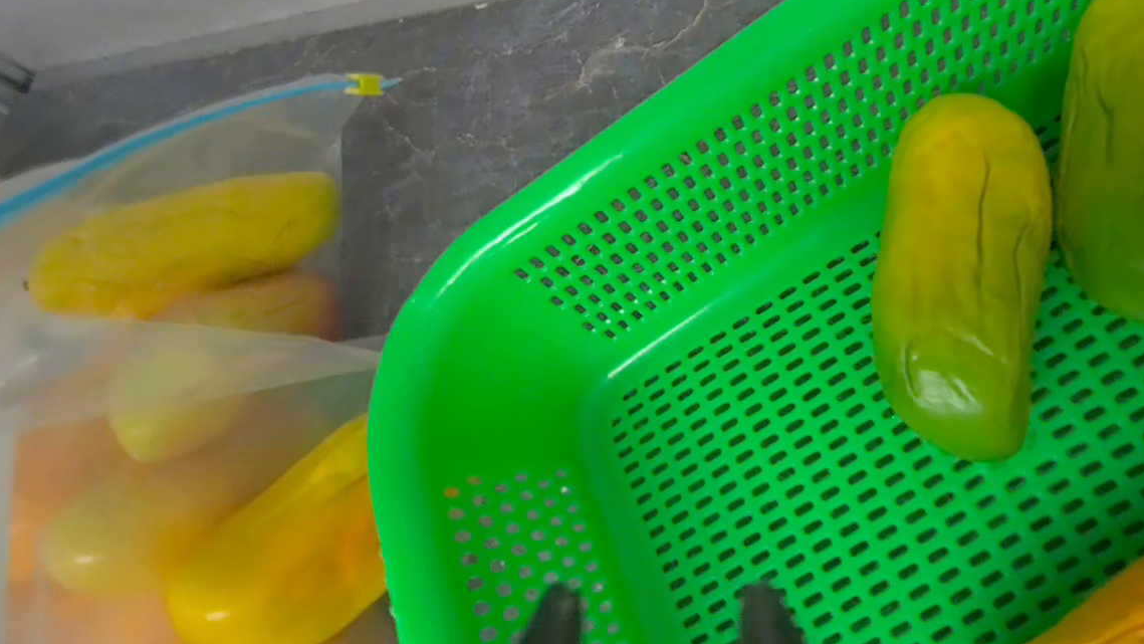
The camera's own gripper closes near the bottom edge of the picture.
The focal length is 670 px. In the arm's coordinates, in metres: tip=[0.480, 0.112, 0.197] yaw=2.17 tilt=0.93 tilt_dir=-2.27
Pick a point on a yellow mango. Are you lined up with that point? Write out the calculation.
Yellow mango: pixel (278, 581)
Going straight down, the gripper lands at: (833, 575)
Error right in the picture ≈ -0.188 m
Error up in the picture ≈ -0.004 m
Picture right, in the arm's axes = (cos(yaw), sin(yaw)) = (cos(2.17), sin(2.17)) = (-0.564, 0.826)
Picture up, in the arm's axes = (-sin(yaw), cos(yaw)) = (-0.826, -0.564)
Move = error right · picture right + error up · picture up = -0.188 · (-0.564, 0.826) + (-0.004) · (-0.826, -0.564) = (0.109, -0.153) m
New position = tip + move = (0.480, 0.112) + (0.109, -0.153) = (0.589, -0.041) m
Distance to move = √(0.109² + (-0.153)²) = 0.188 m
Lined up (within 0.02 m)? 0.188 ≥ 0.02, so no
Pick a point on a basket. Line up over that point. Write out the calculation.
Basket: pixel (647, 438)
Going straight down, the gripper lands at: (833, 575)
Error right in the picture ≈ -0.075 m
Error up in the picture ≈ 0.049 m
Picture right, in the arm's axes = (cos(yaw), sin(yaw)) = (cos(2.17), sin(2.17)) = (-0.564, 0.826)
Picture up, in the arm's axes = (-sin(yaw), cos(yaw)) = (-0.826, -0.564)
Move = error right · picture right + error up · picture up = -0.075 · (-0.564, 0.826) + 0.049 · (-0.826, -0.564) = (0.002, -0.090) m
New position = tip + move = (0.480, 0.112) + (0.002, -0.090) = (0.482, 0.022) m
Distance to move = √(0.002² + (-0.090)²) = 0.090 m
Lined up already (within 0.02 m)? 0.090 ≥ 0.02, so no
